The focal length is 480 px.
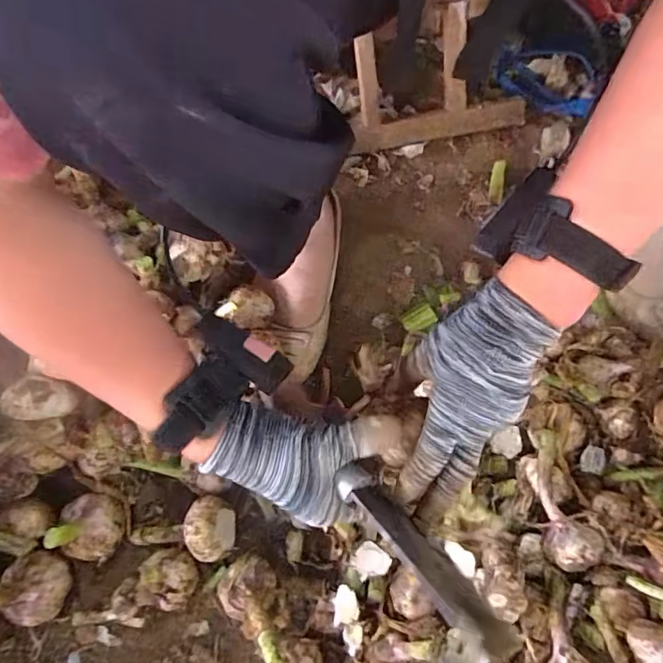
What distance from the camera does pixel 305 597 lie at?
0.47m

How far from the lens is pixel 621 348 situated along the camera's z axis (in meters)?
0.51

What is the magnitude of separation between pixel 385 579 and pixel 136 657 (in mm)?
259

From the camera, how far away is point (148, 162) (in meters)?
0.22

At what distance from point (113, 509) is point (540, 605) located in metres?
0.42

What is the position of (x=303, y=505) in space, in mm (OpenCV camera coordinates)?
(-18, 114, 310)

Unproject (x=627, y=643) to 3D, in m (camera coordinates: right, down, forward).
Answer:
(0.243, 0.256, 0.375)

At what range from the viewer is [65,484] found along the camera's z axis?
23.37 inches

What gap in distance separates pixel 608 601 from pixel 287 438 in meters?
0.34

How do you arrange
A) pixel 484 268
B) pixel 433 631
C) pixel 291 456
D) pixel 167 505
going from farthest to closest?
pixel 484 268 → pixel 167 505 → pixel 433 631 → pixel 291 456

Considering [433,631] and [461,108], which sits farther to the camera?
[461,108]

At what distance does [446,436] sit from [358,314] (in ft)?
0.91

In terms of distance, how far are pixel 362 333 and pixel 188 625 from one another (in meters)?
0.35

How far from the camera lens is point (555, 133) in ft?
2.04

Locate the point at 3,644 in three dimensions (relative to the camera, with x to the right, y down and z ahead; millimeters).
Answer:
(-318, 305, 464)

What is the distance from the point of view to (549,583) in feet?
1.40

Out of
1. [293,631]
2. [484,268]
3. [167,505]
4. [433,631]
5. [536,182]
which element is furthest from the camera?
[484,268]

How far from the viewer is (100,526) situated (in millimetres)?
479

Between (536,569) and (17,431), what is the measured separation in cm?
50.0

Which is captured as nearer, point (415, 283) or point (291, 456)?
point (291, 456)

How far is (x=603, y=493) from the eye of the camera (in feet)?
1.48

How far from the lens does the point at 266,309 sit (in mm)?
501

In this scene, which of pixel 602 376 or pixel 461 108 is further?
pixel 461 108
